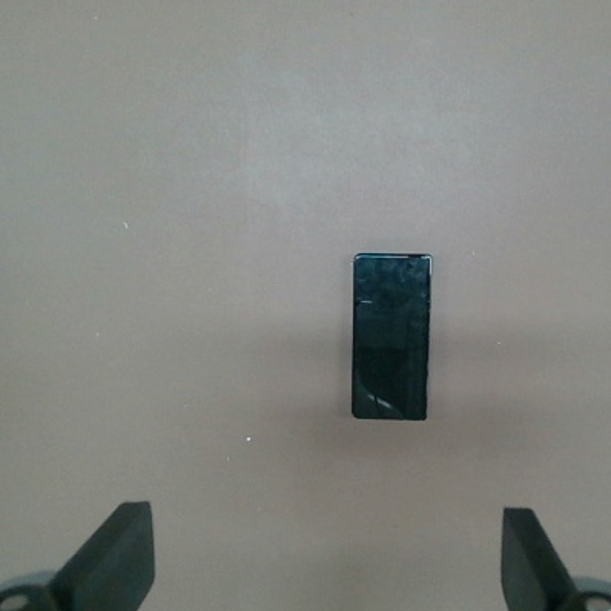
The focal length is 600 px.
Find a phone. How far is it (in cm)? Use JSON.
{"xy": [390, 329], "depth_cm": 55.5}
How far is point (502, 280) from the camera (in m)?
0.555
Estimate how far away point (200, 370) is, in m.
0.570
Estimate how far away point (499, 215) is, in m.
0.547
